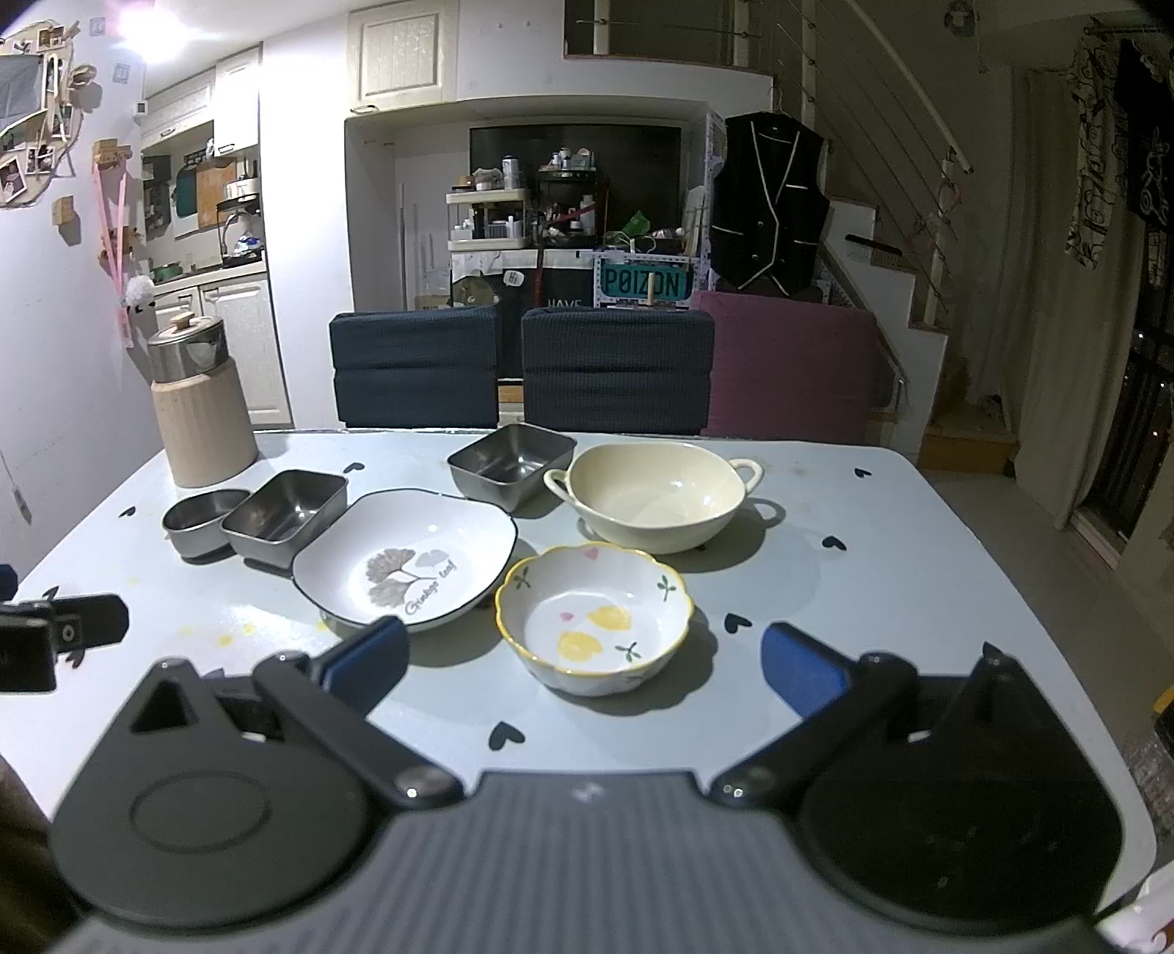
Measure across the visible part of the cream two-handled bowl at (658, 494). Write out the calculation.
True size ~ 17.4 cm
Opposite edges: (560, 498), (745, 498)
Size in the image = 745 - 560 = 185 px
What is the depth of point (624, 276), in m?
2.014
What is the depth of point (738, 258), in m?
1.882
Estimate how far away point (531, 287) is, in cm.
209.8
